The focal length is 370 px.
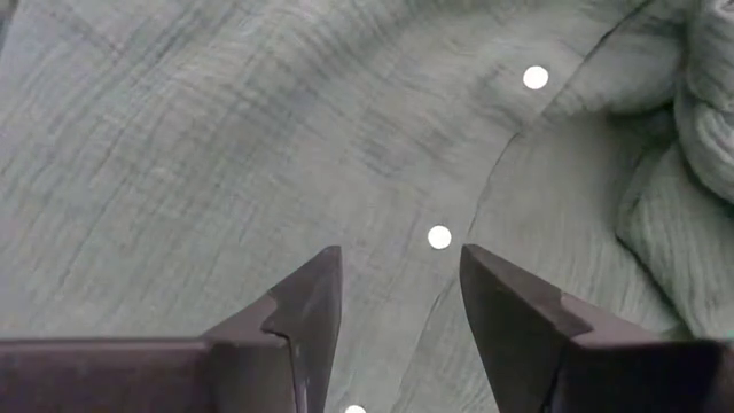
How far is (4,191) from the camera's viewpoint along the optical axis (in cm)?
15.5

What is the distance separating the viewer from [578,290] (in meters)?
0.227

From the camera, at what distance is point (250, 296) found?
0.591 feet

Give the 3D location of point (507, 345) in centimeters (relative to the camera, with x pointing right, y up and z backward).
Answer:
(3.0, -3.0, -8.1)

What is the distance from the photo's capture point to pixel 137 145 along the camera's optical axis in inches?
6.52

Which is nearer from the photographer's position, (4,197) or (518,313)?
(518,313)

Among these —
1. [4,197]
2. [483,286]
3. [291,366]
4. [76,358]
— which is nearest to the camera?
[76,358]

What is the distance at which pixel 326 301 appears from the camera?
0.255 feet

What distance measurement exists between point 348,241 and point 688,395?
15.8 centimetres

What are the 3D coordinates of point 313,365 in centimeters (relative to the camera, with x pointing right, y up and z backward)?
(-1.0, -3.0, -7.1)

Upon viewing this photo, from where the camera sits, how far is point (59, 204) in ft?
0.524

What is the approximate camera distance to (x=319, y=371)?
2.97 inches

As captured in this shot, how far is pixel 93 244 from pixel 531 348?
179mm

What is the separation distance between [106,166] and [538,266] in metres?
0.233

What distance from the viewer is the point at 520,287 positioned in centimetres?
7.7

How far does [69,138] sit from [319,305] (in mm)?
157

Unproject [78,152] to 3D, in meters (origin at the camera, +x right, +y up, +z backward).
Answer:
(-0.127, 0.024, -0.161)

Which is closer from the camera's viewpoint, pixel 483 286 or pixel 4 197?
pixel 483 286

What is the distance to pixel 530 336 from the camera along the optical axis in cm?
7.2

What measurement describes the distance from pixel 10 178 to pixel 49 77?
0.151 feet

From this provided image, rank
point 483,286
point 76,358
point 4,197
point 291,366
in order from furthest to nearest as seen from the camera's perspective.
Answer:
point 4,197
point 483,286
point 291,366
point 76,358

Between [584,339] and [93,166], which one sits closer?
[584,339]

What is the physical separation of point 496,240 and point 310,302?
170 millimetres
